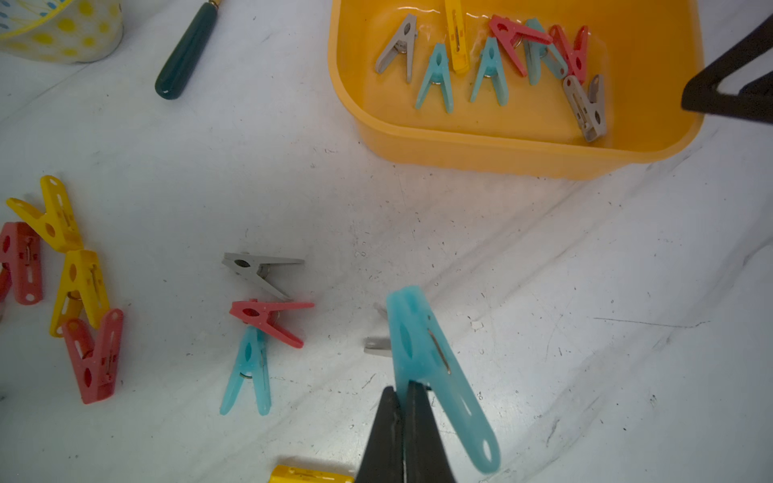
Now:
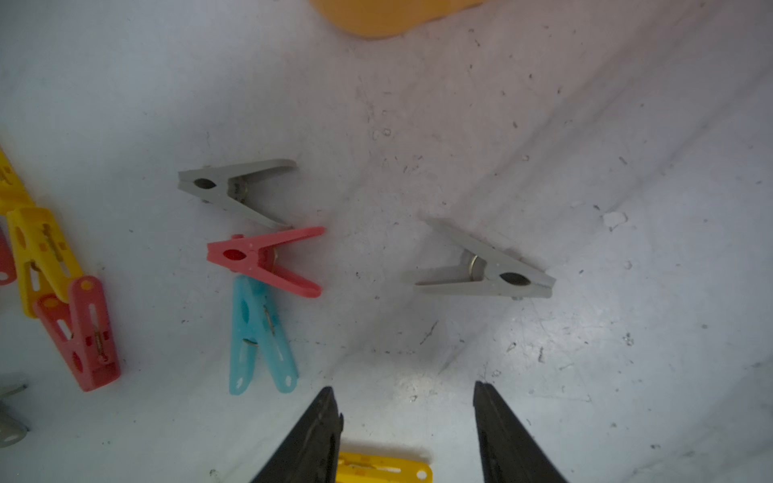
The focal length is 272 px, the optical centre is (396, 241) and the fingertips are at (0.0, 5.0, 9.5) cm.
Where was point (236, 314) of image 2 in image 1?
[241, 353]
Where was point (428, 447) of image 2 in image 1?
[355, 464]
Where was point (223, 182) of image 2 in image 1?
[255, 265]
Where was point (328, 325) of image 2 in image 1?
[302, 369]
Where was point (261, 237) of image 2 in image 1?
[272, 303]
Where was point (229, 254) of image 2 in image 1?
[246, 311]
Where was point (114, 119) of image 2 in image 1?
[179, 205]
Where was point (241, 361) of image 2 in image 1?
[232, 389]
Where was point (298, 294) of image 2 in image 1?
[288, 344]
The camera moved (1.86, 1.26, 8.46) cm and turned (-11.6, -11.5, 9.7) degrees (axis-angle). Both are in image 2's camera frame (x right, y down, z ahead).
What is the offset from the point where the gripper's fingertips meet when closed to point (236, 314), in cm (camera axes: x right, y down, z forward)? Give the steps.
In image 1: (241, 353)
Lens distortion: small
With the camera's turn undone = (241, 353) rotated by (11.6, 11.5, -9.7) degrees = (327, 303)
Parallax in x = 327 - 236 = 91 px
Pixels from centre = 327 - 396 = -69 px
Depth = (focal length * move right - pixels from centre * move ahead) / parallax = (272 * 1.86 - (-69) * 8.46) / 91 = (505.92 - (-583.74)) / 91 = 1089.66 / 91 = 12.0 cm
Right of the camera ≈ -7.1 cm
Down from the camera ≈ 3.0 cm
Offset = (right, down, depth) - fingertips = (-7.1, 3.0, 12.0) - (0.0, 5.0, 9.5) = (-7.1, -2.0, 2.5) cm
Between the fingers? no
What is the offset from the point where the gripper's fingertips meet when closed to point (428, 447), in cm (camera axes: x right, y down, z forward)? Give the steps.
In image 1: (355, 464)
Lens distortion: small, but non-square pixels can throw off triangulation
Estimated depth ≈ 12.7 cm
Right of the camera ≈ 1.5 cm
Down from the camera ≈ 9.0 cm
Offset = (right, down, depth) - fingertips = (1.5, 9.0, 12.7) - (0.0, 5.0, 9.5) = (1.5, 4.0, 3.2) cm
Between the fingers? no
